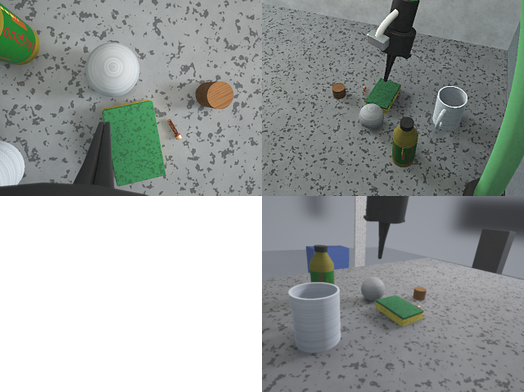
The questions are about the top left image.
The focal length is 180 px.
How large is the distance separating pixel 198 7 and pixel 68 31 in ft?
0.630

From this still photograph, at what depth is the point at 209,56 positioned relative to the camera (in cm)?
26.9

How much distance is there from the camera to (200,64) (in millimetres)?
268

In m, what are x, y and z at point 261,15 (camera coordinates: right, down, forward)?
(0.198, -0.125, 0.277)

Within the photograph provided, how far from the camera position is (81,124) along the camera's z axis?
0.249m

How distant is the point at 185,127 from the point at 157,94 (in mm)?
67

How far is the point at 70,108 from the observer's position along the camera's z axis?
0.246 meters

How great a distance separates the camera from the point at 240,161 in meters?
0.286

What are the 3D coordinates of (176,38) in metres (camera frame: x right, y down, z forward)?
(0.066, -0.088, 0.261)

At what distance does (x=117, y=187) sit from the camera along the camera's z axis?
0.857ft

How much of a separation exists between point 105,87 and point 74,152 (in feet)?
0.390

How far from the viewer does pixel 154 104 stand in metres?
0.262

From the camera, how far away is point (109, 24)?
0.247 m

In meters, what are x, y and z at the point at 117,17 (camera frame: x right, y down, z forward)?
(-0.020, -0.113, 0.248)

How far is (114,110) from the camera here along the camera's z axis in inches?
9.05
